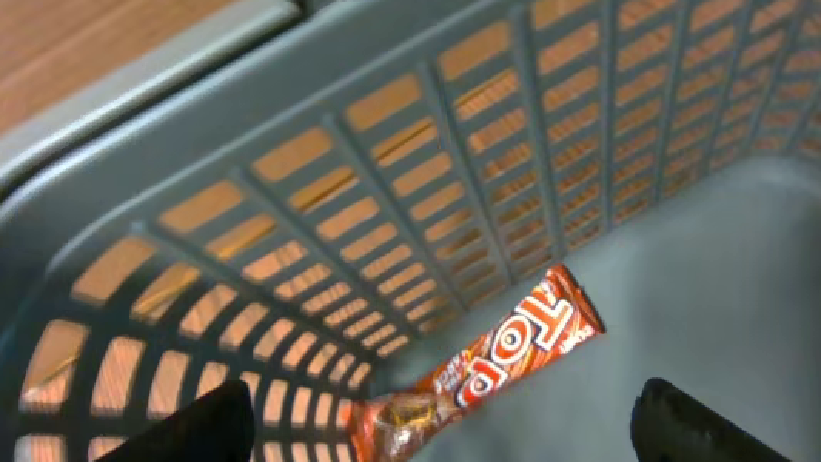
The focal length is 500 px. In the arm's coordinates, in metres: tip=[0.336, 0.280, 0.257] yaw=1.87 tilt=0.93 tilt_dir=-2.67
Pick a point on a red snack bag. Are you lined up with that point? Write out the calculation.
Red snack bag: at (552, 321)
Spot straight below the gripper: (525, 454)
Gap right in the image ≈ 0.023 m
Gap up in the image ≈ 0.077 m
Image right, in the arm's axes = (cos(yaw), sin(yaw)) = (cos(1.87), sin(1.87)) = (-0.295, 0.956)
Image up, in the arm's axes = (-sin(yaw), cos(yaw)) = (-0.956, -0.295)
Move = gap right × image right + gap up × image up = 0.023 × (-0.295, 0.956) + 0.077 × (-0.956, -0.295) = (-0.080, -0.001) m
Target = tip + move = (0.336, 0.280) + (-0.080, -0.001) = (0.256, 0.279) m
Distance to move = √((-0.080)² + (-0.001)²) = 0.080 m
Lined up (within 0.02 m)? 0.080 ≥ 0.02, so no
